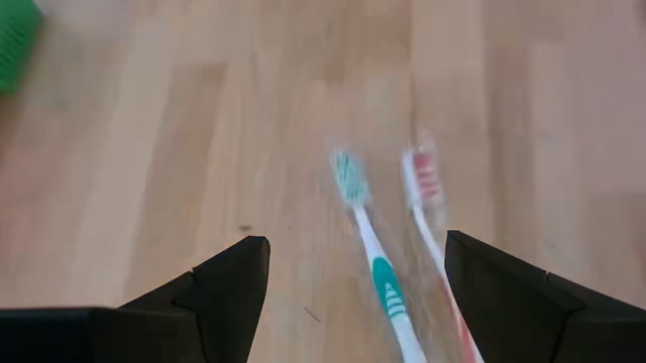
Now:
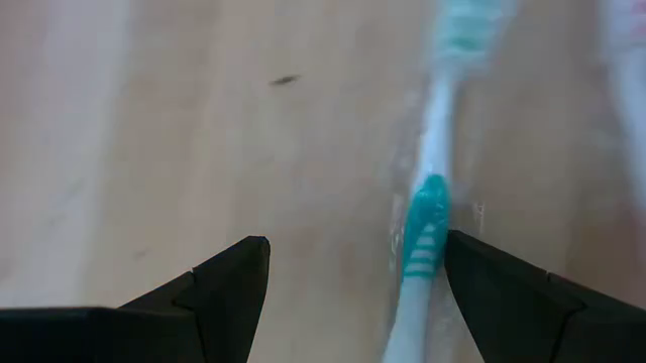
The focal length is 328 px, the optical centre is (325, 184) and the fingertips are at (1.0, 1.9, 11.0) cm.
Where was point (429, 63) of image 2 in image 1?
[340, 208]
